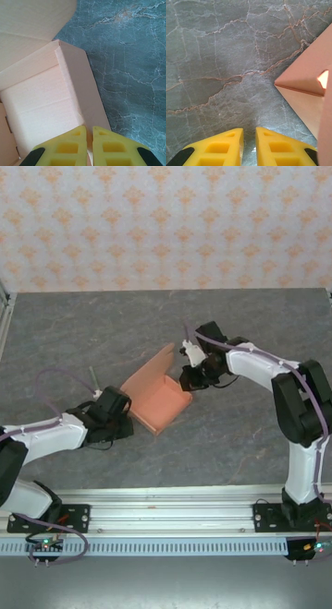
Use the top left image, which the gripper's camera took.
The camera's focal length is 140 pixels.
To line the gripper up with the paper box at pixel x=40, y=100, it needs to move 5.5 cm left.
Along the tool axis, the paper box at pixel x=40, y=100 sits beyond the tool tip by 5.6 cm.
